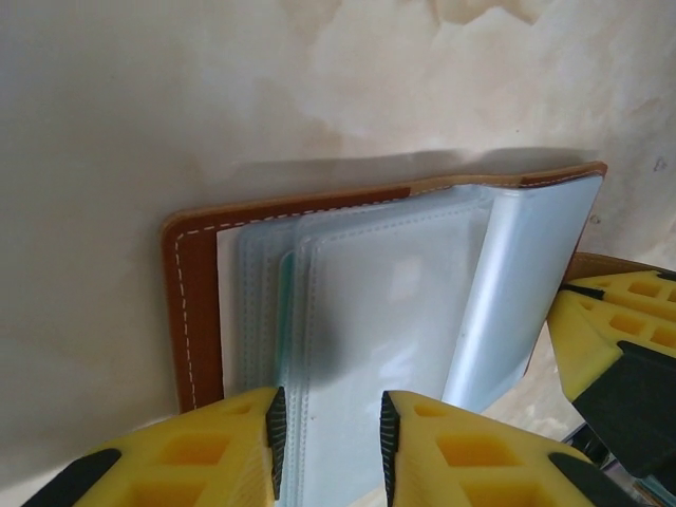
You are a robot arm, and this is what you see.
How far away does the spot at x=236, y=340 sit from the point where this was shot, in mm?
85 mm
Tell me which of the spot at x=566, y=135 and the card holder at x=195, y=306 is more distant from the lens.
the spot at x=566, y=135
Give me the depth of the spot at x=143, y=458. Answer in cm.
6.2 cm
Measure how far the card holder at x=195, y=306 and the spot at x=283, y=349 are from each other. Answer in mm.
21 mm
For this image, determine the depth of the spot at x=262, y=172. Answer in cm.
8.2 cm
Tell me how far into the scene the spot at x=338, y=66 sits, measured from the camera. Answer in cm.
8.1 cm
